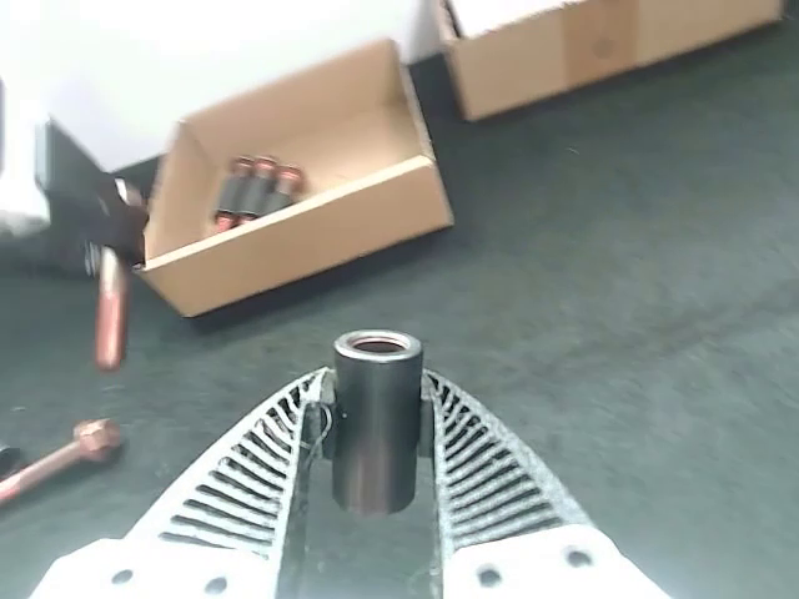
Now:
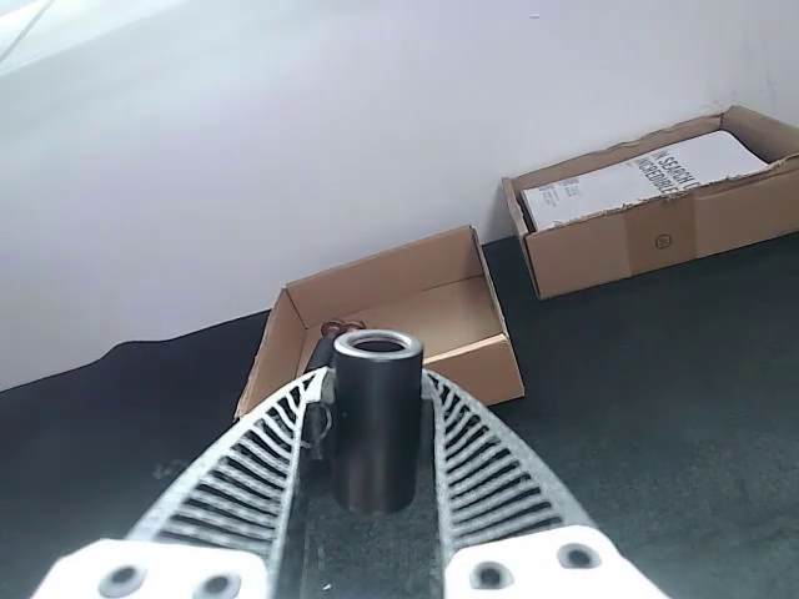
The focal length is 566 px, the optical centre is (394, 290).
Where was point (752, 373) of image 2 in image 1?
[681, 184]
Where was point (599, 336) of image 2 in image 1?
[530, 156]
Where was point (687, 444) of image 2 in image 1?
[612, 259]
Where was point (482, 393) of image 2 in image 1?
[407, 223]
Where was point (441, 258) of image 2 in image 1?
[360, 79]
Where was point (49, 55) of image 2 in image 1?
out of view
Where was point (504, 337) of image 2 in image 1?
[430, 161]
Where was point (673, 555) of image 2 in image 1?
[593, 365]
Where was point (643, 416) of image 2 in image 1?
[570, 234]
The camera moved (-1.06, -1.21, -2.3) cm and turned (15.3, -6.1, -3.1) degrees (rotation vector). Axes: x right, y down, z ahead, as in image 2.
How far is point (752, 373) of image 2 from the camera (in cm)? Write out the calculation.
Match in image 1: (681, 184)
Lens distortion: small
Without the rotation = (681, 184) rotated by (-15.3, 6.1, 3.1) degrees = (759, 353)
Parallax in y = 353 - 373 = -20 px
Pixels from centre = 353 - 290 = 63 px
Depth = (focal length * move down - pixels from centre * move ahead) / parallax = (566 * (-1.21) - 63 * (-2.3)) / (-20) = (-684.86 - (-144.9)) / (-20) = -539.96 / (-20) = 27.0 cm
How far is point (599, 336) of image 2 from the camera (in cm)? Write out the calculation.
Match in image 1: (530, 156)
Lens distortion: small
Without the rotation = (530, 156) rotated by (-15.3, 6.1, 3.1) degrees = (595, 317)
Parallax in y = 317 - 336 = -19 px
Pixels from centre = 317 - 290 = 27 px
Depth = (focal length * move down - pixels from centre * move ahead) / parallax = (566 * (-1.21) - 27 * (-2.3)) / (-19) = (-684.86 - (-62.1)) / (-19) = -622.76 / (-19) = 32.8 cm
